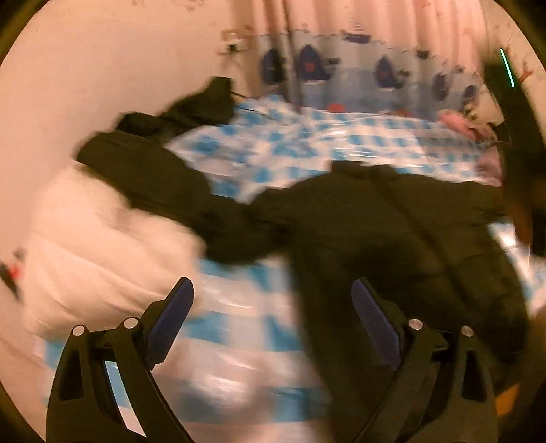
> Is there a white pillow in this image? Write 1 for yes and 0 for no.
1
